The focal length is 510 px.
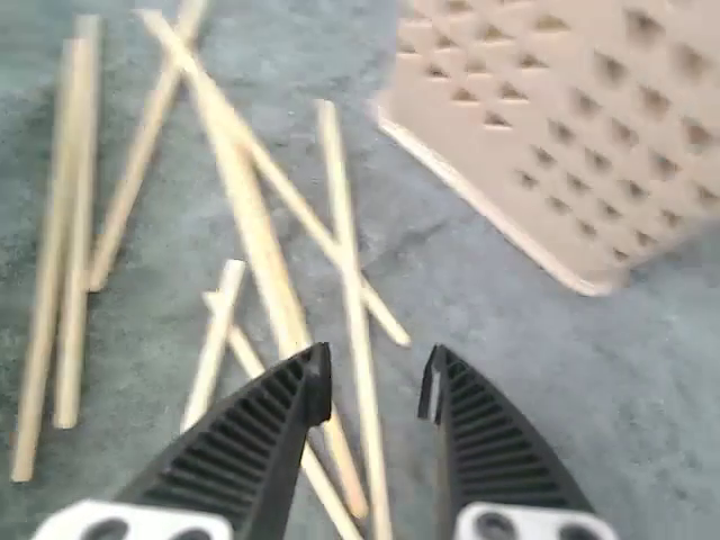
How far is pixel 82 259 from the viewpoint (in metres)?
0.206

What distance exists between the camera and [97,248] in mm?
209

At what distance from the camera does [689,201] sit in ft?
0.538

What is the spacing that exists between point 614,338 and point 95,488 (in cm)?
21.5

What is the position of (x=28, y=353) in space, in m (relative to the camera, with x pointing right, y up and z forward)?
(-0.128, -0.031, 0.190)

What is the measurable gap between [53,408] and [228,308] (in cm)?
7.1

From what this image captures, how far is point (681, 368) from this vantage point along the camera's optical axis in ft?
0.736

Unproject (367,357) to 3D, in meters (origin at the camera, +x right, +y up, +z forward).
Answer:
(-0.001, -0.035, 0.204)

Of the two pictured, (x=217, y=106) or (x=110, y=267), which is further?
(x=217, y=106)

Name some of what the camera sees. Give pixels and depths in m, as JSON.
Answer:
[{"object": "loose chopstick", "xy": [349, 305], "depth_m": 0.213}, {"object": "basket wall", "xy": [564, 135], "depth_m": 0.182}]

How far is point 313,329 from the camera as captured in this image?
0.208m

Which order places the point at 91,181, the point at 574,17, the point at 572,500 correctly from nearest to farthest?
1. the point at 572,500
2. the point at 574,17
3. the point at 91,181

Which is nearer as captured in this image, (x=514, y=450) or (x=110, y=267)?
(x=514, y=450)

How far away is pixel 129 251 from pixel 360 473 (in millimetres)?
129

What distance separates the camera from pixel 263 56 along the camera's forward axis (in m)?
0.262

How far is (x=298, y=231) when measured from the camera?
0.730 ft

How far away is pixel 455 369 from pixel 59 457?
0.149 m

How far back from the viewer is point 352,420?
19.7 cm
